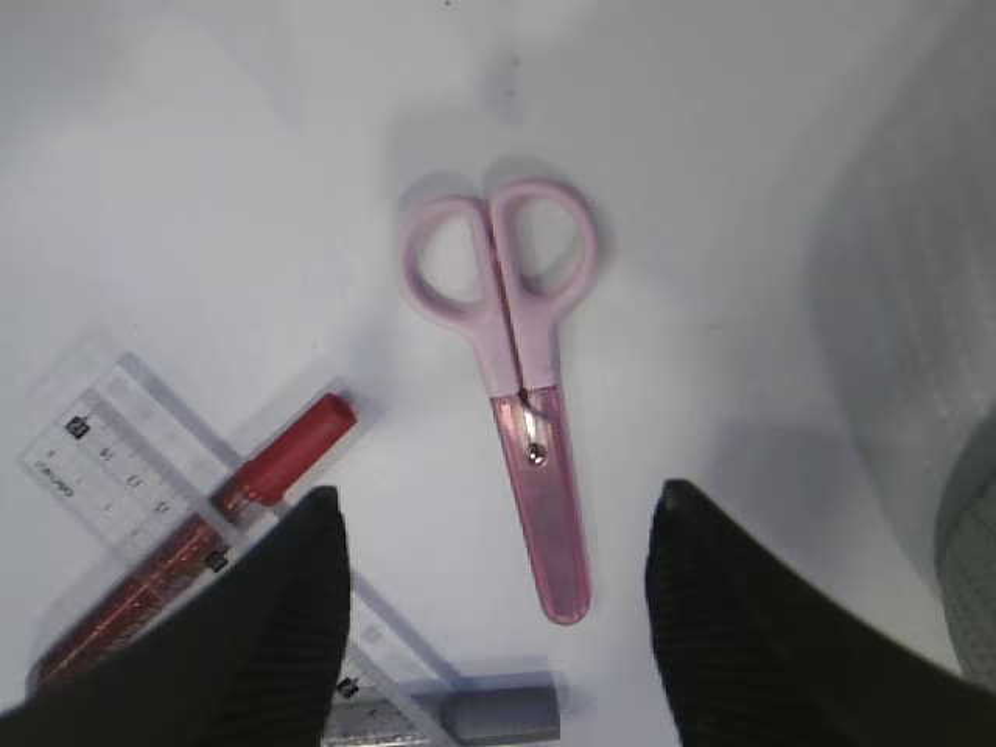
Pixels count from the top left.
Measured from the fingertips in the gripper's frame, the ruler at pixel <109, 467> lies 9.9 cm left, 3.9 cm down and 7.3 cm forward.
